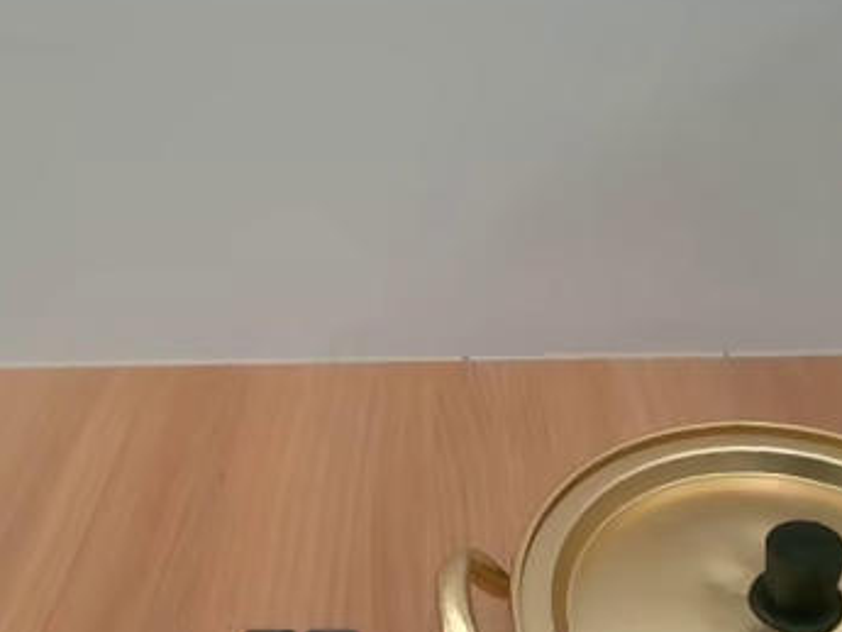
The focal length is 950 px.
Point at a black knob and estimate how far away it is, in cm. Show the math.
Position in the image: (796, 594)
Endpoints: (759, 575), (839, 582)
Size in the image = √((839 - 759)² + (582 - 575)²) = 80 px
True size ≈ 2.2 cm
Distance from the camera = focal length · true size / size in the image = 950 · 2.2 / 80 = 26.1 cm
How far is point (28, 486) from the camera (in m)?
0.462
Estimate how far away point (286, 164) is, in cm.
45.0
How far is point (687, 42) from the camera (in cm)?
40.1
